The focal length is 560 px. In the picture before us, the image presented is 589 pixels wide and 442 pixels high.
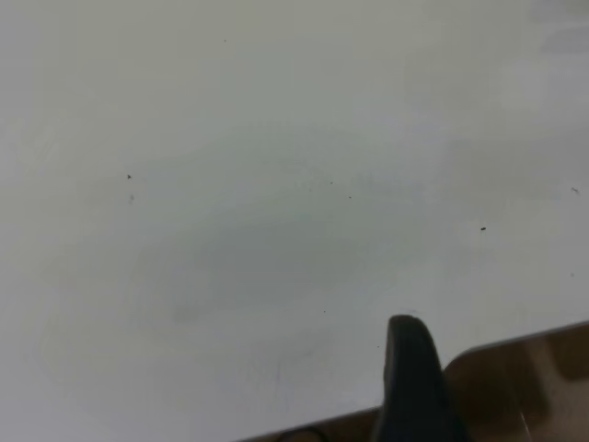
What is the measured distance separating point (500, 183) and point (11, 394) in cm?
40.3

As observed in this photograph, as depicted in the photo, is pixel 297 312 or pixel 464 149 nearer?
pixel 297 312

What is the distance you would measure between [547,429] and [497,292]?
0.099 m

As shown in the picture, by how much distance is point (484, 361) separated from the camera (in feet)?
1.330

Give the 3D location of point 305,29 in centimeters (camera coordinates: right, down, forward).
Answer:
(0.4, -18.5, 52.7)

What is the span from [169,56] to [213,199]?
0.503ft

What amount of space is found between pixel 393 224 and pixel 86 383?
0.259 m

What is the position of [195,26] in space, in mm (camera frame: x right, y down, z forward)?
(-99, -189, 533)

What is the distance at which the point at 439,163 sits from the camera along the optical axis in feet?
1.533

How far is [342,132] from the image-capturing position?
48.3cm

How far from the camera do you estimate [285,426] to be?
0.394 metres

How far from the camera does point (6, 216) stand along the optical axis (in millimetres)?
464

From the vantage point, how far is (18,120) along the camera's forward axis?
1.639 ft

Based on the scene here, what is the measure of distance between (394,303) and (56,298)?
258 millimetres

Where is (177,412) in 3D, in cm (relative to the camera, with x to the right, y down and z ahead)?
(-8.7, 13.1, 40.0)

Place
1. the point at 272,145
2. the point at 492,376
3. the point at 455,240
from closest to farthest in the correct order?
the point at 492,376 → the point at 455,240 → the point at 272,145

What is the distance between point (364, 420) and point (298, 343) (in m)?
0.070

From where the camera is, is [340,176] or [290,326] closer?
[290,326]

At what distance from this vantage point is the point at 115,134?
0.490 meters

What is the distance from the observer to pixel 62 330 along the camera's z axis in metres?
0.426

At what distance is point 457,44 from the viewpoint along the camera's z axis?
511 millimetres

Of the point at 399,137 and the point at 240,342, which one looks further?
the point at 399,137

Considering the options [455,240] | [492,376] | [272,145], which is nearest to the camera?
[492,376]
